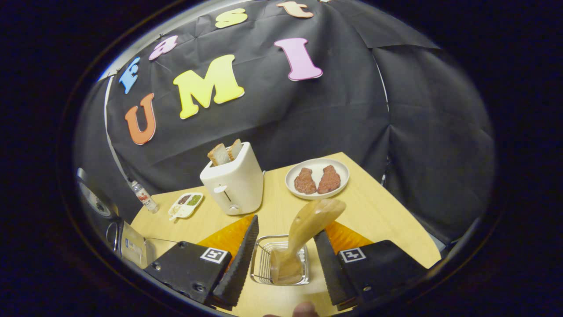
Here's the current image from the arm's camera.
Now find how far the spot at pixel <347, 120> is from the spot at pixel <337, 75>. I need it in centimeters. Answer in a sentence.
Answer:
In the real scene, the spot at pixel <337, 75> and the spot at pixel <347, 120> are separated by 25.6cm, point to point.
Now find how far the spot at pixel <282, 64> is from the spot at pixel <368, 229>. I need it in centimeters. Answer in a sentence.
Answer:
In the real scene, the spot at pixel <368, 229> and the spot at pixel <282, 64> are separated by 71.8cm, point to point.
Now find how far the spot at pixel <230, 143> is from the spot at pixel <228, 117>. I need it in centimeters. Answer in a sentence.
Answer:
In the real scene, the spot at pixel <228, 117> and the spot at pixel <230, 143> are separated by 13.4cm, point to point.
Depth estimate for the spot at pixel <282, 64>, please. I need it in centimeters. Answer in a sentence.
Answer:
The depth of the spot at pixel <282, 64> is 48.0cm.
Which is closer to where the photo was taken from, the spot at pixel <347, 120> or the spot at pixel <368, 229>? Answer in a sentence.
Answer:
Between the spot at pixel <347, 120> and the spot at pixel <368, 229>, the one closer to the camera is the spot at pixel <368, 229>.
